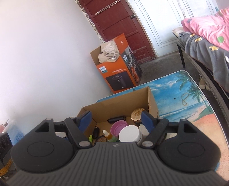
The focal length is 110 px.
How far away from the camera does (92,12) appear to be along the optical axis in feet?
5.699

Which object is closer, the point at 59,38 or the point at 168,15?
the point at 59,38

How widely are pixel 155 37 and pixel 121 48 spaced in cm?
88.2

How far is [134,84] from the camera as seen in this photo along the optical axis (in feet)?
4.910

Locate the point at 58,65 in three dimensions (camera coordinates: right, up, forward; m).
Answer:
(-0.647, 0.246, 1.074)

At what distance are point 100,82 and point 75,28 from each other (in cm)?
98.1

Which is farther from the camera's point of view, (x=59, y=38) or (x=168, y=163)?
(x=59, y=38)

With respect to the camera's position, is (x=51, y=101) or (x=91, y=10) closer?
(x=51, y=101)

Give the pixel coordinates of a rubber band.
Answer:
(184, 98)

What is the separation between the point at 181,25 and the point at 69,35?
1908 mm

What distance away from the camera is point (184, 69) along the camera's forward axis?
4.063ft

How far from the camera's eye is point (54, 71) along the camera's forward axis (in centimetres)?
101.9

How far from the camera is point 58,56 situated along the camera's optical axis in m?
1.102

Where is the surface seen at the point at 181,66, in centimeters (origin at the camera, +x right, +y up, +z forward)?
(96.1, 30.3, 132.6)

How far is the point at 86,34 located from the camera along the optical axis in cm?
166.4

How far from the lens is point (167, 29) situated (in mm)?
1569

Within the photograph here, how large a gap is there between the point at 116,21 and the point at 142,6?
1.903ft

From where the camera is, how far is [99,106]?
44.5 centimetres
